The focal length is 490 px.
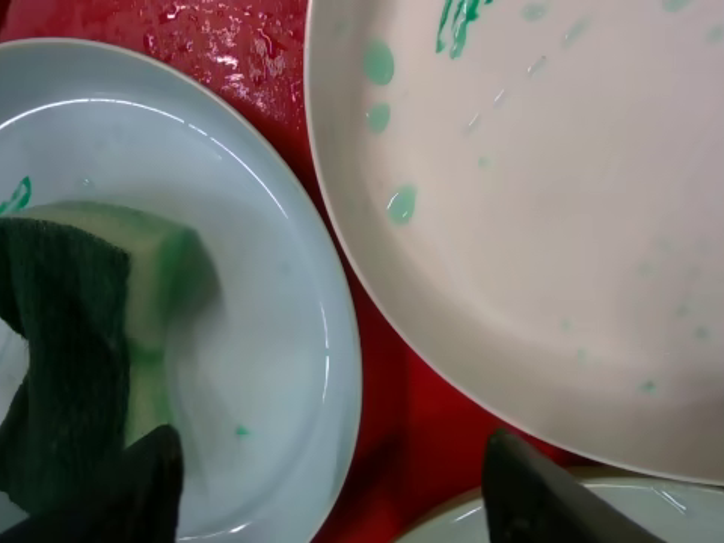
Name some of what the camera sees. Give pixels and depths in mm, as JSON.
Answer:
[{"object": "sponge", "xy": [80, 362], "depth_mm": 137}, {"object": "white plate", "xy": [578, 227], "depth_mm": 135}, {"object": "aqua plate", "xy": [261, 258], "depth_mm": 150}]

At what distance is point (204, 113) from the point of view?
0.136 m

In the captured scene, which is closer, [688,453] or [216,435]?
[688,453]

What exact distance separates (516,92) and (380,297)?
0.211 ft

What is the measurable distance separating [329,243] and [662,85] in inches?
3.66

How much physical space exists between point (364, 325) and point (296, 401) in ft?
0.112

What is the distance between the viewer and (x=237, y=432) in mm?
162

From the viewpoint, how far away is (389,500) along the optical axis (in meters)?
0.160

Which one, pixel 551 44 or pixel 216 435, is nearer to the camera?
pixel 551 44

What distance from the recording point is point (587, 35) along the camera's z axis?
12.5 cm

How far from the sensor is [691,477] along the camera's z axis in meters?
0.121

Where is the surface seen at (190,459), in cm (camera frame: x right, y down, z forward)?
(-6.0, 6.6, 16.8)

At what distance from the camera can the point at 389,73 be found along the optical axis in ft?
0.427

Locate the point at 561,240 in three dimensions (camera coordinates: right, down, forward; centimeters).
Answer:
(5.4, -0.8, 13.6)

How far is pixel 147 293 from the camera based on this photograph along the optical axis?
136 mm

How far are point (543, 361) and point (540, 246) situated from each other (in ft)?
0.103

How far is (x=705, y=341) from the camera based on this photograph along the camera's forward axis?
13.6 cm
